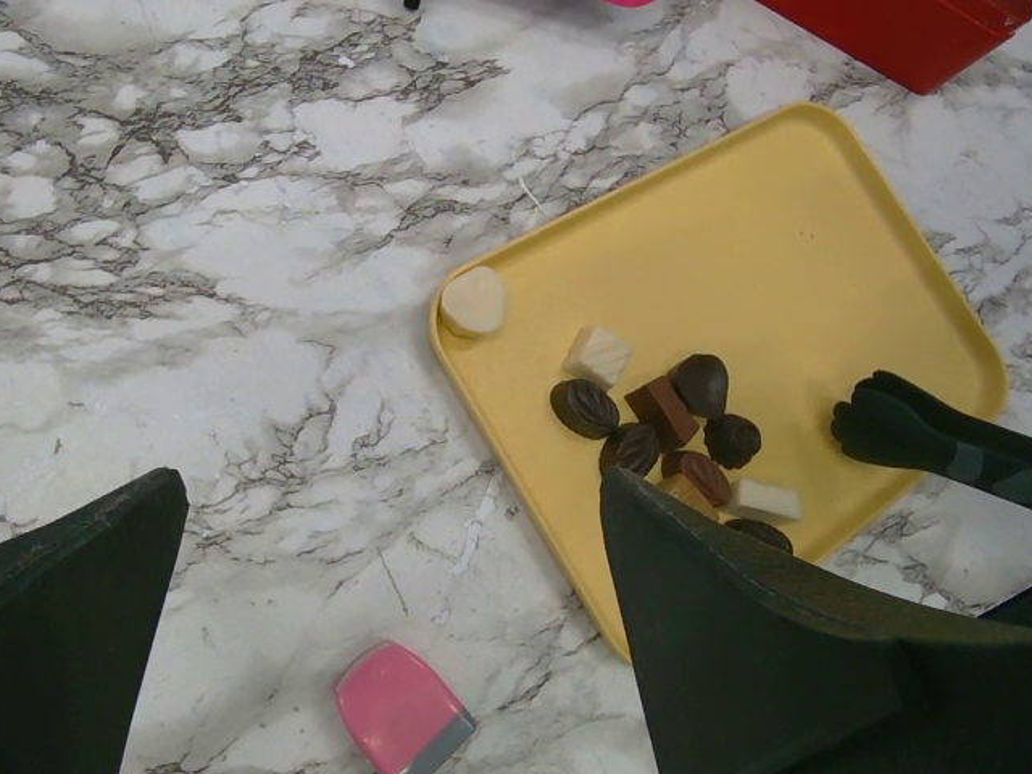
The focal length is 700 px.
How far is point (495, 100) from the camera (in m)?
0.39
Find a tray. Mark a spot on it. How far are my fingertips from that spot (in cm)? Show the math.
Where the fingertips would meet: at (389, 484), depth ~ 14.9 cm
Tray: at (752, 258), depth ~ 39.8 cm
Ahead = object depth - fingertip depth = 39.8 - 14.9 = 24.9 cm
Right of the fingertips ~ 19.5 cm
Down from the fingertips ~ -9.7 cm
Total distance = sqrt(ahead**2 + right**2 + down**2) = sqrt(24.9**2 + 19.5**2 + (-9.7)**2) = 33.1 cm
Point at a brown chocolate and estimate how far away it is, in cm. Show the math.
Location: (657, 407)
Opposite edges: (643, 385), (683, 444)
Apparent size = sqrt((683 - 643)**2 + (444 - 385)**2) = 71 px
Real size ~ 3.4 cm
Depth = focal length * real size / apparent size = 700 * 3.4 / 71 = 33.5 cm
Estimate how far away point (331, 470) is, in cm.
32.2
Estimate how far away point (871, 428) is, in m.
0.35
